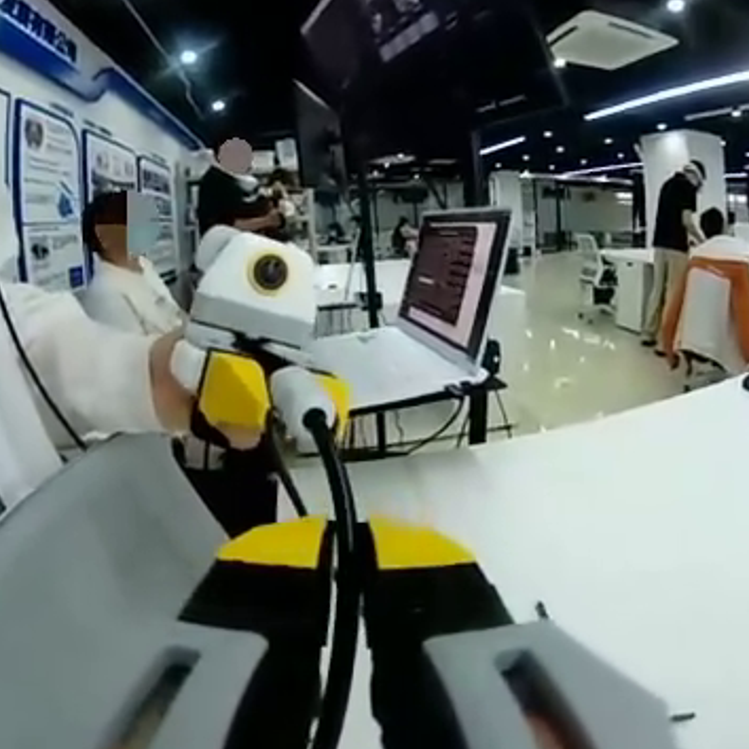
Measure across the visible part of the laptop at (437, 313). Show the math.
Actual size ≈ 32.2 cm
Edge pixels: (354, 411), (506, 235)
Size in pixels = √((506 - 354)² + (411 - 235)²) = 233 px
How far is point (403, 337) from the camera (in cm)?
84.4
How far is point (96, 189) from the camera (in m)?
2.279
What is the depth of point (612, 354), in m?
3.078
